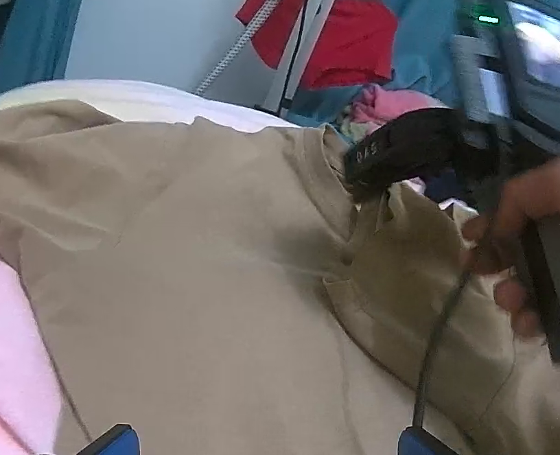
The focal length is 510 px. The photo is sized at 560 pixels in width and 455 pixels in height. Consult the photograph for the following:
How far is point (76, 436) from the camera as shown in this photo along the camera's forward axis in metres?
0.17

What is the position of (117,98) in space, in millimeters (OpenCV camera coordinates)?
(-145, -120, 437)

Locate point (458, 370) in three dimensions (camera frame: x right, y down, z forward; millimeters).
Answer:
(108, 83, 285)

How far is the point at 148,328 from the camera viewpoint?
0.756ft

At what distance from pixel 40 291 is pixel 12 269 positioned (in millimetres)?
30

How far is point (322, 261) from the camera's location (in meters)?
0.34

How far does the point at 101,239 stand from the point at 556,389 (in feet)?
0.97

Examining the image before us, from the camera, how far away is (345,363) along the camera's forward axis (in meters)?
0.27

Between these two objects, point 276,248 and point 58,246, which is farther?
point 276,248

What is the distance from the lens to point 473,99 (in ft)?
0.69

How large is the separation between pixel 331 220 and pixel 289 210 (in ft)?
0.12

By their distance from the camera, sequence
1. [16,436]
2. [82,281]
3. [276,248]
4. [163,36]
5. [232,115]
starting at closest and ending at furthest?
[16,436] < [82,281] < [276,248] < [232,115] < [163,36]

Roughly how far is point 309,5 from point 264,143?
69.3cm

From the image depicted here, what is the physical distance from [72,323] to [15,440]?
2.41 inches

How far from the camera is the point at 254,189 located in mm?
378

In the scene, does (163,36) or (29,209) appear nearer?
(29,209)

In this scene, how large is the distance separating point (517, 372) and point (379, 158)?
167 mm

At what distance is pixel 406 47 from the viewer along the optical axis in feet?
4.96

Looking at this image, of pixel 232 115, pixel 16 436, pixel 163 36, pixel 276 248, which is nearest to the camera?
pixel 16 436

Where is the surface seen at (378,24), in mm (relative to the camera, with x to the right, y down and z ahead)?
(244, -516, 1196)

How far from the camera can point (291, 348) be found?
0.847 feet

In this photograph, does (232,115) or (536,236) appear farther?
(232,115)

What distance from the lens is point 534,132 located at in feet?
0.66
